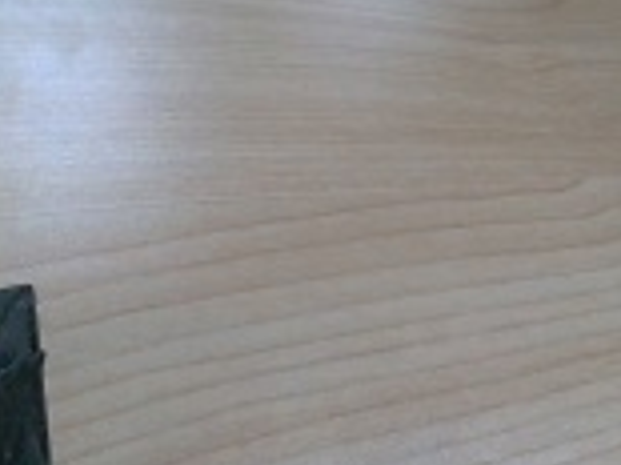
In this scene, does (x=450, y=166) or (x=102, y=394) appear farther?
(x=450, y=166)

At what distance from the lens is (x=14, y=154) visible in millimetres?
169

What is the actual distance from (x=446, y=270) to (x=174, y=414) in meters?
0.072

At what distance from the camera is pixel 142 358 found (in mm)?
142

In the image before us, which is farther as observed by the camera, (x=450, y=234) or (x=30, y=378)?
(x=450, y=234)

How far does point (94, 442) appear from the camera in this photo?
0.127m

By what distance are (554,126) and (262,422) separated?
0.467ft

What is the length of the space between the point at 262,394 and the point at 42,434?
5.6cm

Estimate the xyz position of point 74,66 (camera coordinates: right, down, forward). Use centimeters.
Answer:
(-5.2, -3.6, 19.7)

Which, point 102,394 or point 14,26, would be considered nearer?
point 102,394

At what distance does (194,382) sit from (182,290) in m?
0.021

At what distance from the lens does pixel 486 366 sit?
166mm

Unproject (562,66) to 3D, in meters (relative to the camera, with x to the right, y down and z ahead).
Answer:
(0.077, -0.050, 0.275)

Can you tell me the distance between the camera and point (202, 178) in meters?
0.181

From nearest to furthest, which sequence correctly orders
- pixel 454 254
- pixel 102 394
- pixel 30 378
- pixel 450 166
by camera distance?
pixel 30 378
pixel 102 394
pixel 454 254
pixel 450 166

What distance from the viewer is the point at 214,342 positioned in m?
0.149

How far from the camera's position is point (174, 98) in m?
0.199

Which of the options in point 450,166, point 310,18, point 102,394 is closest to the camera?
point 102,394

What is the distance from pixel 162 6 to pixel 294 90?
4.2cm

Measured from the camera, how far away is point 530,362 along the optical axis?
170 mm

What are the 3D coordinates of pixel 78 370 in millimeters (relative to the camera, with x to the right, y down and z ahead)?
(-37, 22, 136)

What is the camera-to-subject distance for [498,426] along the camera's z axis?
0.155 m

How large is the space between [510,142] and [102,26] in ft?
0.350
